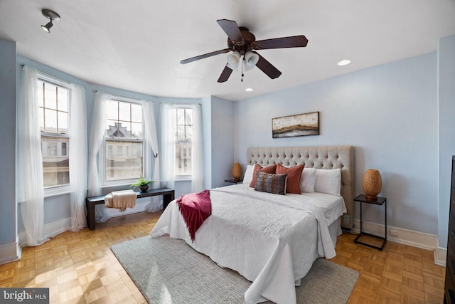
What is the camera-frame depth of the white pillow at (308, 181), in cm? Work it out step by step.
Edge pixels: (309, 167), (306, 192)
Physical size parallel to the image plane ≈ 39.4 cm
Size in the image = √((309 - 306)² + (192 - 167)²) = 25 px
Focal length ≈ 190 px
Depth = focal length · physical size / size in the image = 190 · 39.4 / 25 = 299.4 cm
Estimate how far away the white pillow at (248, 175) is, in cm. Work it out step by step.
Edge pixels: (250, 164), (246, 183)
Physical size parallel to the image plane ≈ 40.1 cm
Size in the image = √((250 - 246)² + (183 - 164)²) = 19 px
Depth = focal length · physical size / size in the image = 190 · 40.1 / 19 = 401.0 cm
